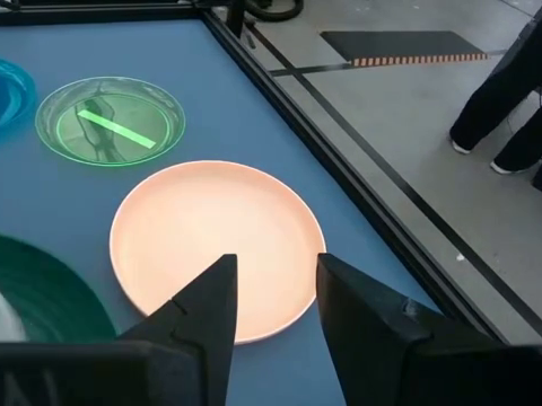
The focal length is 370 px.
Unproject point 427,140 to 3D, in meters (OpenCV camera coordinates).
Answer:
(0.877, -0.354, 2.139)

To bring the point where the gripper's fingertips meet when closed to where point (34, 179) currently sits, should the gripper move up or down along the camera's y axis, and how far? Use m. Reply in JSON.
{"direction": "up", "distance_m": 0.041}

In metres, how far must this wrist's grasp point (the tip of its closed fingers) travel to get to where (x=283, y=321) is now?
0.184

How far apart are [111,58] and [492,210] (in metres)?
1.933

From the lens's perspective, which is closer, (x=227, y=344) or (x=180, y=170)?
(x=227, y=344)

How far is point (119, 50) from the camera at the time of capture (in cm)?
50.1

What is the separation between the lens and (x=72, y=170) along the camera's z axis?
0.343m

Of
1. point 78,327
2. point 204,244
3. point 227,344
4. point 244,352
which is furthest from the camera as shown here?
point 204,244

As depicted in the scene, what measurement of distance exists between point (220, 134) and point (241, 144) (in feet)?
0.092

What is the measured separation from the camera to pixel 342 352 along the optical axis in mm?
86

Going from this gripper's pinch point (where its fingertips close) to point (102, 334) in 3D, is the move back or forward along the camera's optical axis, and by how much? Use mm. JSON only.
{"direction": "forward", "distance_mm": 109}

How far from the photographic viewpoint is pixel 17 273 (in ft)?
0.780

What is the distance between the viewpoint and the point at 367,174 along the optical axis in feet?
5.986

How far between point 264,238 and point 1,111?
1.037 ft

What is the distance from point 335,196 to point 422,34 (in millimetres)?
3246

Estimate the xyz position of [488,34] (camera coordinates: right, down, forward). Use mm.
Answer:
(1913, -1494, 3385)

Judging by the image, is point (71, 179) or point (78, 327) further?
point (71, 179)

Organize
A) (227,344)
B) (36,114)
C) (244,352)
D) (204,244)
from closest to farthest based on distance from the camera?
1. (227,344)
2. (244,352)
3. (204,244)
4. (36,114)

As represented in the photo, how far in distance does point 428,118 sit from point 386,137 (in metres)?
0.420

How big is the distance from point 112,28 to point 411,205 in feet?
5.053

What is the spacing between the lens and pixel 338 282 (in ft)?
0.288

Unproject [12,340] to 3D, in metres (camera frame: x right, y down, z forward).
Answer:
(-0.165, 0.088, 0.219)

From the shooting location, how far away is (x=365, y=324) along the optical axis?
0.245ft

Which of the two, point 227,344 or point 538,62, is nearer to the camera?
point 227,344

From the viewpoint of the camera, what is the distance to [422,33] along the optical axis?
3120mm

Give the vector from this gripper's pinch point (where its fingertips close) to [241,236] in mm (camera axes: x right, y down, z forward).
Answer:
(-30, 11, 226)

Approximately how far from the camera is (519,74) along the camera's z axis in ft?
5.743
